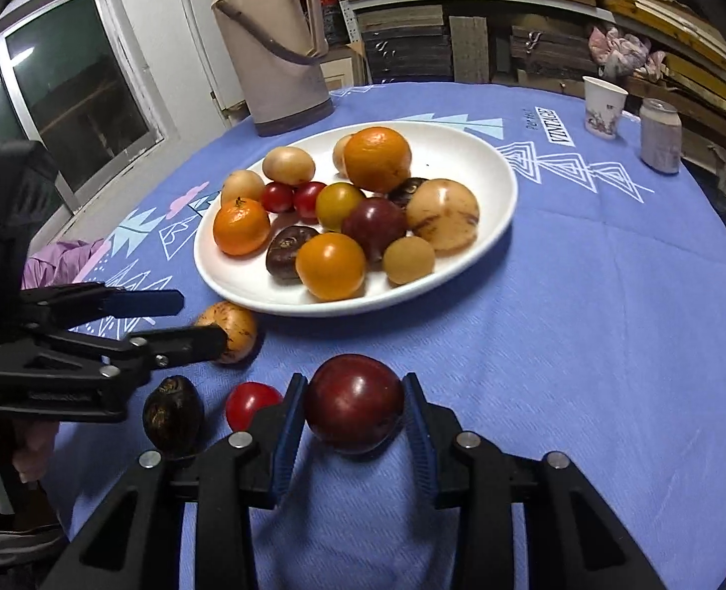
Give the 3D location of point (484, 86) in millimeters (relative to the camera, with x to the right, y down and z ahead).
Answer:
(255, -433, 490)

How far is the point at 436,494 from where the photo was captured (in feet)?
0.198

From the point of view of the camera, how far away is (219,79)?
1182 millimetres

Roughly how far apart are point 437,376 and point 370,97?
55.9cm

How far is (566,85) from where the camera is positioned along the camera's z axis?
82.7 cm

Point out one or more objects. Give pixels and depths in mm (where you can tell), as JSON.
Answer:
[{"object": "can", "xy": [660, 134]}, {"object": "paper cup", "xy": [603, 107]}, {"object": "blue tablecloth", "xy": [606, 328], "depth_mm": 137}, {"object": "white plate", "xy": [456, 143], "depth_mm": 254}, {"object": "dark red plum", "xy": [353, 402], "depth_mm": 103}, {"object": "small red tomato", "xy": [251, 403]}]

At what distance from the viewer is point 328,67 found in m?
1.131

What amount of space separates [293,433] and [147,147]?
1.607 meters

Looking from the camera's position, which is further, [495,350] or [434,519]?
[495,350]

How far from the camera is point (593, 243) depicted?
179mm

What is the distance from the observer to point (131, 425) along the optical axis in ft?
0.510

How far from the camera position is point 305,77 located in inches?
16.65

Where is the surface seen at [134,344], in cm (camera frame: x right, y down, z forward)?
(-9.3, 1.9, 9.8)

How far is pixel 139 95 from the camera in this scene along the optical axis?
91.6 cm

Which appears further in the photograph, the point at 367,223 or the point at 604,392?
the point at 367,223

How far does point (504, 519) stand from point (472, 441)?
0.092 ft

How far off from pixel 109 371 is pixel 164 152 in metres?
1.507

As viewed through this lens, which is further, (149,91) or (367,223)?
(149,91)
